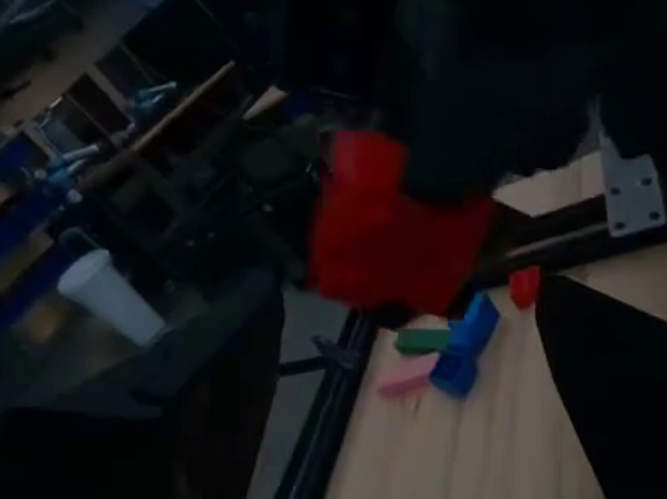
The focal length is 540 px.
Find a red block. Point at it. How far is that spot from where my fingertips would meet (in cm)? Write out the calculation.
Where the fingertips would meet: pixel (425, 300), depth: about 11.0 cm
Red block: pixel (381, 228), depth: about 10.5 cm
Forward = object depth - fingertip depth = 10.5 - 11.0 = -0.5 cm
Right of the fingertips: about -0.9 cm
Down from the fingertips: about -1.5 cm
Straight-line distance = sqrt(forward^2 + right^2 + down^2) = sqrt((-0.5)^2 + (-0.9)^2 + (-1.5)^2) = 1.8 cm
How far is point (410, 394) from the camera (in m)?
0.524
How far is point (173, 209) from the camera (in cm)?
321.0
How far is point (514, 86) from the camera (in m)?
0.122
